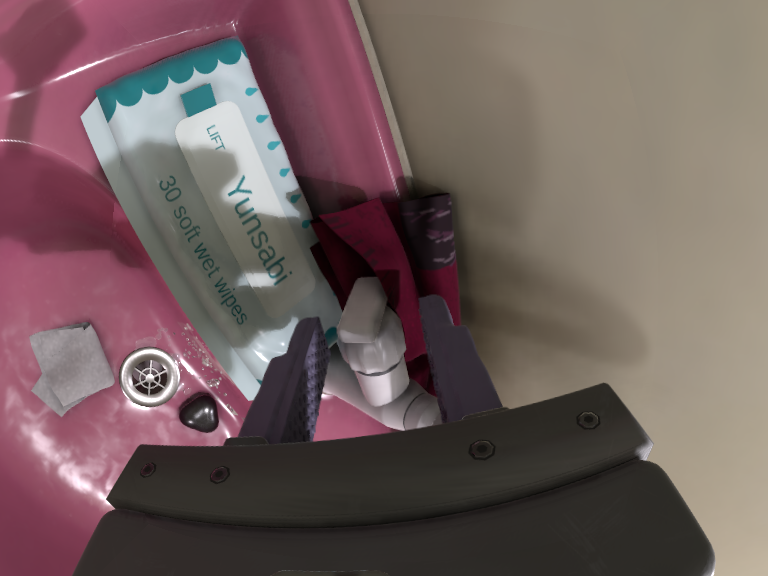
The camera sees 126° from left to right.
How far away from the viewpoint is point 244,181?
13.9 centimetres

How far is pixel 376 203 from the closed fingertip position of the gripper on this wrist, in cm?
5.4

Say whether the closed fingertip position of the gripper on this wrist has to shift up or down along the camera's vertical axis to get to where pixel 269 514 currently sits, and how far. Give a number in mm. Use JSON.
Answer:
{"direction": "down", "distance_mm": 21}

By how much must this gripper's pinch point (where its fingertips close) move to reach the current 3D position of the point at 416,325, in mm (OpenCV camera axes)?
(22, 2, 25)

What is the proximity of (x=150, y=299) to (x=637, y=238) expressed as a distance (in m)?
0.336

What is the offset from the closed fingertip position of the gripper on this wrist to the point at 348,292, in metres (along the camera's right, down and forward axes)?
(-0.013, -0.015, 0.029)

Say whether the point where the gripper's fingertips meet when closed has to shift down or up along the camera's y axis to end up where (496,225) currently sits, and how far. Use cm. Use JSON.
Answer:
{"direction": "up", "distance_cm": 4.3}

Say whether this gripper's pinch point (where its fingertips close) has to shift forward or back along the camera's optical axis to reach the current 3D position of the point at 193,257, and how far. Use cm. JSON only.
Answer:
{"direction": "back", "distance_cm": 2.0}

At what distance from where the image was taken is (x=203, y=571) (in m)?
0.036

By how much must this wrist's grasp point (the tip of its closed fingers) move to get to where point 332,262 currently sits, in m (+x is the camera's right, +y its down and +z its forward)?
(-0.021, -0.029, 0.020)

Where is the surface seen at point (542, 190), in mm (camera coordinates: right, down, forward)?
(59, -36, 117)

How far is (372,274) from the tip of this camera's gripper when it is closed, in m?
0.034

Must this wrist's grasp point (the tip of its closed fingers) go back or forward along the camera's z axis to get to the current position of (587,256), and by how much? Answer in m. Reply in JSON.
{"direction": "back", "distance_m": 0.034}

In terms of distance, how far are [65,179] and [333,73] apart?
0.462 ft

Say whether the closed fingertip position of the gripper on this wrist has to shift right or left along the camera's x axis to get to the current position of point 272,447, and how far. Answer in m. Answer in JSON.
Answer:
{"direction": "left", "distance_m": 0.018}

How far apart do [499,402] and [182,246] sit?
13.0cm

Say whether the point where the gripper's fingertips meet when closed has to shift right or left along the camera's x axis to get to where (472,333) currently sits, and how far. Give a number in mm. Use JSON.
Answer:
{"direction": "right", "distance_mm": 56}

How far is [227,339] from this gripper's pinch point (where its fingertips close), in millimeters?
71

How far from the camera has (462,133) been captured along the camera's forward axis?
4.98 inches

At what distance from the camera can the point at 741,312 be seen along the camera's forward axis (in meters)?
0.077
